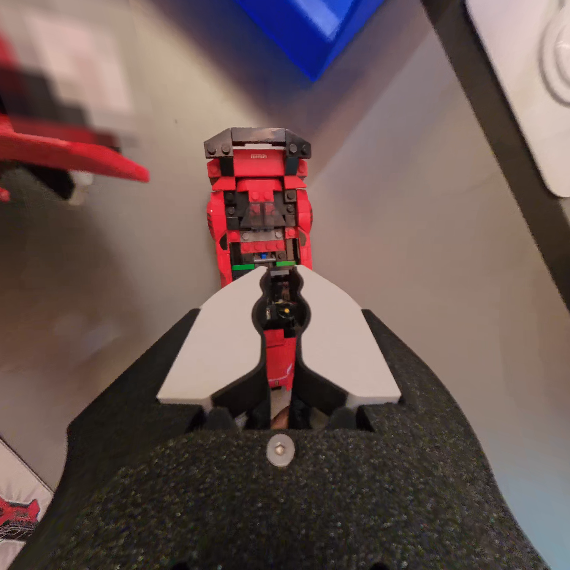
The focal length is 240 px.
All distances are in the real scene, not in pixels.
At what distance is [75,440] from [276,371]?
0.468 ft

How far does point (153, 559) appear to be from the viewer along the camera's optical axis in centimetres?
3.7

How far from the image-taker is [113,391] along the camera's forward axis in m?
0.064

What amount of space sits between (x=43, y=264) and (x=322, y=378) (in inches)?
7.86

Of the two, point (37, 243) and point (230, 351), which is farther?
point (37, 243)

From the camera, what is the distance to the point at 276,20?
5.44 inches

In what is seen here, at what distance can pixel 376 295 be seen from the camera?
0.691 ft

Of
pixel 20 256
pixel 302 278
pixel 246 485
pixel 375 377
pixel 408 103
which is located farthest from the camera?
pixel 408 103

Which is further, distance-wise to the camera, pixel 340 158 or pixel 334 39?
pixel 340 158

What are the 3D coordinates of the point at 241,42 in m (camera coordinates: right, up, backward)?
(-0.032, 0.177, -0.175)

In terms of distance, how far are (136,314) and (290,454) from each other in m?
0.165

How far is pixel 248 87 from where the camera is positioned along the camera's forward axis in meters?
0.178

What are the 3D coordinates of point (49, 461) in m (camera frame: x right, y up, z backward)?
(-0.165, -0.123, -0.168)

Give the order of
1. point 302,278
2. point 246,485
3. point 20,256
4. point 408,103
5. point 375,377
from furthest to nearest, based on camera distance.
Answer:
point 408,103 → point 20,256 → point 302,278 → point 375,377 → point 246,485

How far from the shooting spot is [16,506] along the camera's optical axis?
16.5cm

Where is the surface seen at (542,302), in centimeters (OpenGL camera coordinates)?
(26.7, -1.8, -24.8)

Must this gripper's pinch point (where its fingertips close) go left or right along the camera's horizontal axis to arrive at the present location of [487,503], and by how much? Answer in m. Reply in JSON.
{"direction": "right", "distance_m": 0.041}

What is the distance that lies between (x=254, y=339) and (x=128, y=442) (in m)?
0.041

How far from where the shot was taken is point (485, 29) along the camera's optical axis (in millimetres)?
208

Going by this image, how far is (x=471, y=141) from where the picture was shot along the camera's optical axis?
0.218 meters

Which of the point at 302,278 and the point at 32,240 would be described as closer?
the point at 302,278

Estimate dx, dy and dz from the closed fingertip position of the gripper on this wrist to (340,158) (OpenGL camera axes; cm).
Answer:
(4.7, 9.5, -5.1)

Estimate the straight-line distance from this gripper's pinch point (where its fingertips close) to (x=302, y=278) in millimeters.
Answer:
33

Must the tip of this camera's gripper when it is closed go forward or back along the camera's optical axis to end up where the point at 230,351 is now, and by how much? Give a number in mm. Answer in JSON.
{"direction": "back", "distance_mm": 68}

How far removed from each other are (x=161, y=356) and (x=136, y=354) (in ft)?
0.415

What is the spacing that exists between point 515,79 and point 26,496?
20.28 inches

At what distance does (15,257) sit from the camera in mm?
157
